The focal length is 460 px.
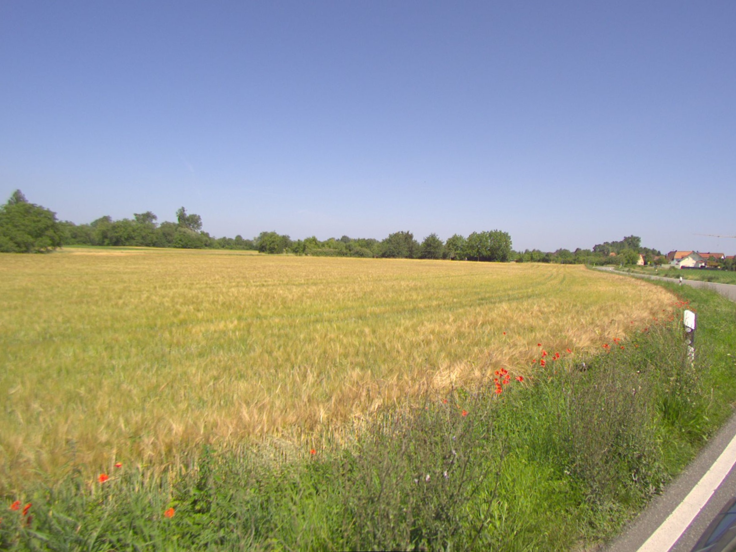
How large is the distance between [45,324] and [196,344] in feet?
14.1

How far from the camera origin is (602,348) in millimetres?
8104

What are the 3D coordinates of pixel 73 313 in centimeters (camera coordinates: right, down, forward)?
(-749, 92, 1189)

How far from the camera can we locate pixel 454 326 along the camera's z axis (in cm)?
1046

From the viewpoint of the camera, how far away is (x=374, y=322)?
1135cm

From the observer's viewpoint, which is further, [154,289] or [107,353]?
[154,289]

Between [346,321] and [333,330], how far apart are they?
8.25ft

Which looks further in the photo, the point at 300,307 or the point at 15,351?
the point at 300,307

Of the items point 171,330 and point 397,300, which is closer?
point 171,330

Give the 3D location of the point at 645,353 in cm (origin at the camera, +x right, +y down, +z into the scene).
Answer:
(480, 129, 775)

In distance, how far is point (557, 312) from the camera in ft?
46.2

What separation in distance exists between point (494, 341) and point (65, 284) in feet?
64.8

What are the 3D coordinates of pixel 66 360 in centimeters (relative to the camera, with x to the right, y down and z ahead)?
(-476, 129, 737)

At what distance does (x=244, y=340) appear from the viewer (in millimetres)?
9261

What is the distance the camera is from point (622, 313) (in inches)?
504

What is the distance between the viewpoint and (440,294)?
19843 mm

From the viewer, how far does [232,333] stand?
34.0 ft

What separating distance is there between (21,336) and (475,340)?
948cm

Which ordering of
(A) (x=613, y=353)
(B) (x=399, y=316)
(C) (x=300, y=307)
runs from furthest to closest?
(C) (x=300, y=307), (B) (x=399, y=316), (A) (x=613, y=353)

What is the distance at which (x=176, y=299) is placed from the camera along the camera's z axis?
48.3 feet

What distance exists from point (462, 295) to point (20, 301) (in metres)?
16.1

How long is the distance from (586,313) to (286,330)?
8.93 meters

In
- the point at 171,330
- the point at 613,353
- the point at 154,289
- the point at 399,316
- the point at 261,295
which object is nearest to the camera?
the point at 613,353
